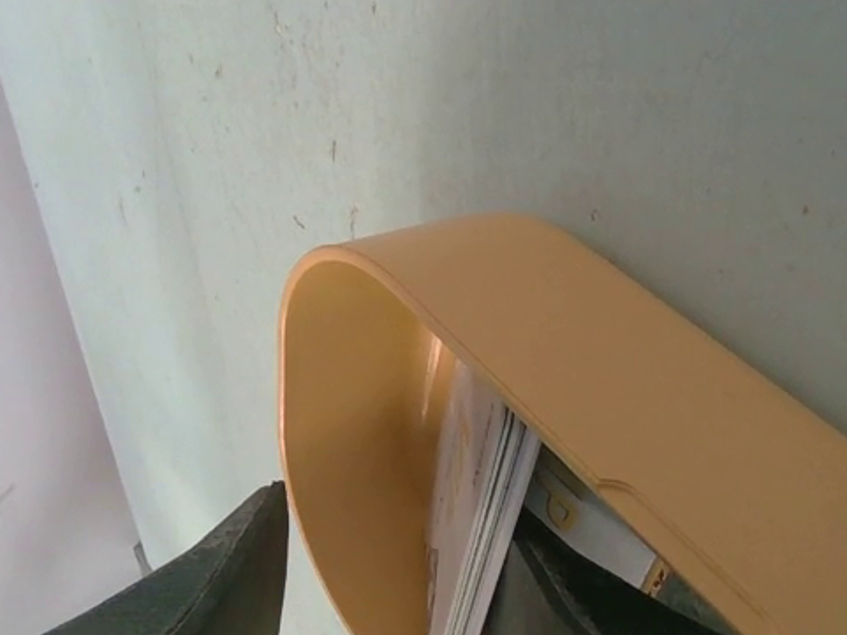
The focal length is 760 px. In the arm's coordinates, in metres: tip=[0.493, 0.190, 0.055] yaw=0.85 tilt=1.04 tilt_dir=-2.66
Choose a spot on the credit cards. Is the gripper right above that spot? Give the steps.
Credit cards: pixel (478, 500)
Where the gripper would land: (452, 470)
Error right in the picture ≈ 0.020 m
Error up in the picture ≈ 0.010 m (measured parallel to the ground, though from here the point appears below the landing spot)
Picture right, in the arm's axes = (cos(yaw), sin(yaw)) = (cos(0.85), sin(0.85)) = (0.660, 0.751)
Picture up, in the arm's axes = (-sin(yaw), cos(yaw)) = (-0.751, 0.660)
Move = error right × picture right + error up × picture up = 0.020 × (0.660, 0.751) + 0.010 × (-0.751, 0.660) = (0.006, 0.022) m
New position = tip + move = (0.493, 0.190) + (0.006, 0.022) = (0.499, 0.212) m
Distance to move = √(0.006² + 0.022²) = 0.023 m
Lined up (within 0.02 m)? 0.023 ≥ 0.02, so no
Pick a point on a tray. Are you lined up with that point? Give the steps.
Tray: pixel (729, 467)
Where the gripper would land: (452, 470)
Error right in the picture ≈ 0.058 m
Error up in the picture ≈ 0.039 m
Picture right, in the arm's axes = (cos(yaw), sin(yaw)) = (cos(0.85), sin(0.85)) = (0.660, 0.751)
Picture up, in the arm's axes = (-sin(yaw), cos(yaw)) = (-0.751, 0.660)
Move = error right × picture right + error up × picture up = 0.058 × (0.660, 0.751) + 0.039 × (-0.751, 0.660) = (0.009, 0.069) m
New position = tip + move = (0.493, 0.190) + (0.009, 0.069) = (0.502, 0.259) m
Distance to move = √(0.009² + 0.069²) = 0.070 m
Lined up (within 0.02 m)? 0.070 ≥ 0.02, so no
